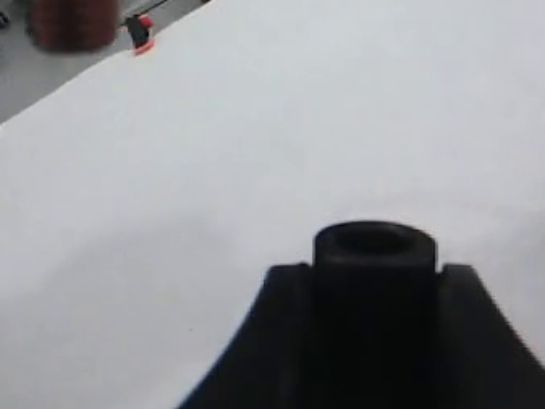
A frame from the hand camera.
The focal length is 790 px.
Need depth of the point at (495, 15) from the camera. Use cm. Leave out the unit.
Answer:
44.9
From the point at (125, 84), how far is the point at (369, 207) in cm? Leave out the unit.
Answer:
30.8
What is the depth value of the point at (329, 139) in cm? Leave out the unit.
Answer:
43.8
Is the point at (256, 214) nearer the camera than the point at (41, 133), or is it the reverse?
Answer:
point at (256, 214)
